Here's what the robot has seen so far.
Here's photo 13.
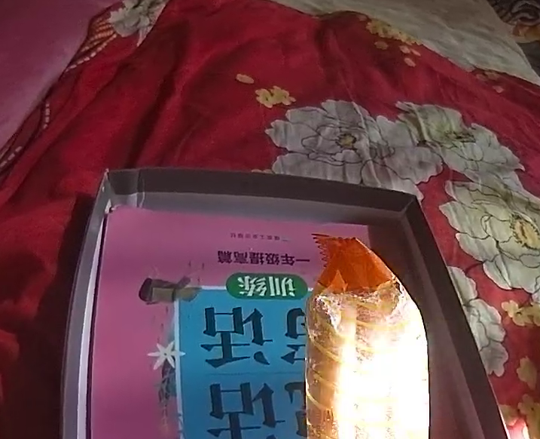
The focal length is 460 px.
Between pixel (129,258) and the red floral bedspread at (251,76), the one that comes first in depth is pixel (129,258).
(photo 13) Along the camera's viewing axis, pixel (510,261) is 345 mm out.
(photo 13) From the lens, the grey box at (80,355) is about 217 mm away.
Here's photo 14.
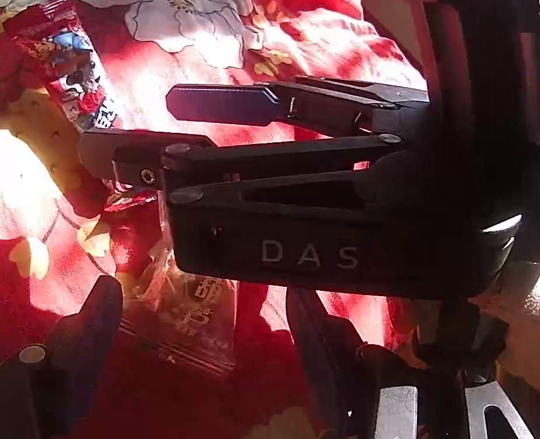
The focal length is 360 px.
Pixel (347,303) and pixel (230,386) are 76 mm apart.
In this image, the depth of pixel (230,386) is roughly 143 mm.
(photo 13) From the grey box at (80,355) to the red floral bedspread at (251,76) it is 323 mm.
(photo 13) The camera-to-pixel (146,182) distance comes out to 301 mm.
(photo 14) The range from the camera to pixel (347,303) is 186 mm.
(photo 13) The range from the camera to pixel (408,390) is 82 mm.
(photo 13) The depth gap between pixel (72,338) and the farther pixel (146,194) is 95 mm.
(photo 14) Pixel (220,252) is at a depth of 75 mm.
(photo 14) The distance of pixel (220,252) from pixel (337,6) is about 361 mm.
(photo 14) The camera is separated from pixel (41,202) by 134 mm.
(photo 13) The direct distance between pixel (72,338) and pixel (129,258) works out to 74 mm.
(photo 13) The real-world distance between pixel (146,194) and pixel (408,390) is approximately 254 mm.
